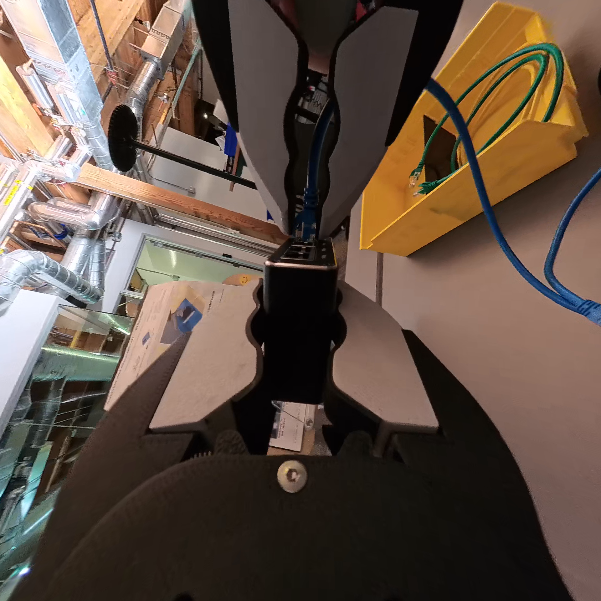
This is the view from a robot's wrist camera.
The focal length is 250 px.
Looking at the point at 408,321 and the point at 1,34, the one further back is the point at 1,34.
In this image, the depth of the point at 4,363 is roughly 2.02 m.
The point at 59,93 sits 2.02 m from the camera.
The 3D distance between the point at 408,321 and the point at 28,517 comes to 5.50 m.
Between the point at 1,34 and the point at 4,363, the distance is 2.96 m.
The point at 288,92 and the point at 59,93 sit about 3.14 m from each other.
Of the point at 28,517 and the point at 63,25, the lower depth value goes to the point at 63,25.
